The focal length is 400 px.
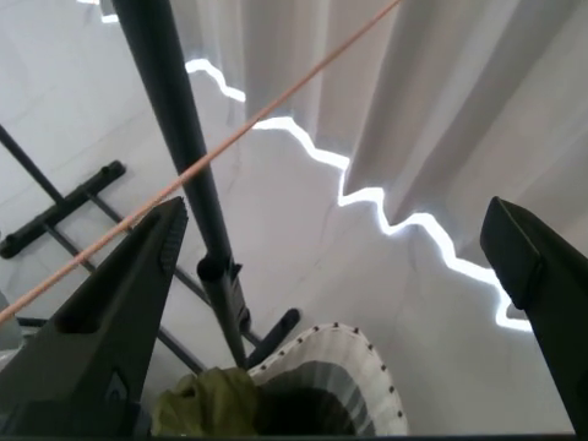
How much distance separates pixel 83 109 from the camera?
4.449ft

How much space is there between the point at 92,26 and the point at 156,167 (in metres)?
0.71

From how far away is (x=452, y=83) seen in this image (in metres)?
0.75

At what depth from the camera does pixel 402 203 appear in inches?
41.75

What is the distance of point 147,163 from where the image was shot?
127.3cm

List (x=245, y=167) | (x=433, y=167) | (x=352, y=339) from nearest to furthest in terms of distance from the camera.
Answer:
1. (x=352, y=339)
2. (x=433, y=167)
3. (x=245, y=167)

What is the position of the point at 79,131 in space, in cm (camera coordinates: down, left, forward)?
(-29.2, 70.5, 131.7)

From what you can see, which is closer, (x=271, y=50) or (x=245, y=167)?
(x=271, y=50)

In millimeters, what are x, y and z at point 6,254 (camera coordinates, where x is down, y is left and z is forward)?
(93, 789, 1104)

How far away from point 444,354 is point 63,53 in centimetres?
163.8

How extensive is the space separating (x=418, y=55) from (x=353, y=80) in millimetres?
226

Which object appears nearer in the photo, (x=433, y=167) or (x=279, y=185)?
(x=433, y=167)

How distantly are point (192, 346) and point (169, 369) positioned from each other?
0.08 m

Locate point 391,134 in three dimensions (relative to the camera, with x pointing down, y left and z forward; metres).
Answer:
(-0.211, -0.240, 0.959)

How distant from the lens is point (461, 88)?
73.1 centimetres

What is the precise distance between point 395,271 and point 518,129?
1.741ft

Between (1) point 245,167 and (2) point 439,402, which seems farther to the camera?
(1) point 245,167

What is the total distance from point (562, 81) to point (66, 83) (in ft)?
4.86

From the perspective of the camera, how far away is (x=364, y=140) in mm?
1000

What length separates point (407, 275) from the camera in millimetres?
1137

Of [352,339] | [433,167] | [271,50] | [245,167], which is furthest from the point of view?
[245,167]

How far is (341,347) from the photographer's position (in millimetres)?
687

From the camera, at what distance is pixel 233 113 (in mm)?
1358
